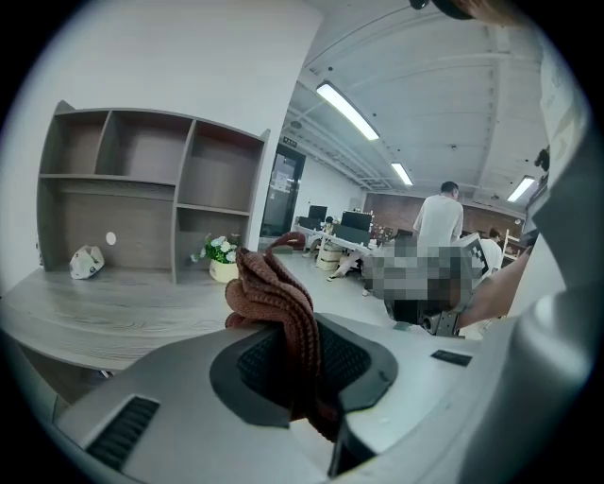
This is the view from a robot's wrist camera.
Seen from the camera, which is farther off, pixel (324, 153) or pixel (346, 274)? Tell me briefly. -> From the camera's viewpoint, the farther of pixel (324, 153) and pixel (346, 274) is pixel (324, 153).
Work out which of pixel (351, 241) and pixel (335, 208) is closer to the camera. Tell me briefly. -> Of pixel (335, 208) and pixel (351, 241), the one nearer the lens is pixel (351, 241).
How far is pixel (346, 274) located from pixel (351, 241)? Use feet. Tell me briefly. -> The distance of pixel (346, 274) from pixel (351, 241) is about 3.1 ft.
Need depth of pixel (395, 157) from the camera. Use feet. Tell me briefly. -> Pixel (395, 157) has a depth from the camera of 9.3 ft.
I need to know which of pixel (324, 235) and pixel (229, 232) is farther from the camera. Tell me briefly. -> Measured from the camera, the farther of pixel (324, 235) and pixel (229, 232) is pixel (324, 235).
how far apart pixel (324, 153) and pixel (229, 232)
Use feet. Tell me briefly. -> The real-world distance between pixel (324, 153) and pixel (229, 232) is approximately 12.8 ft.
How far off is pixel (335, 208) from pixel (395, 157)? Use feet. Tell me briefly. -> Pixel (335, 208) lies at a distance from pixel (395, 157) of about 7.7 ft.
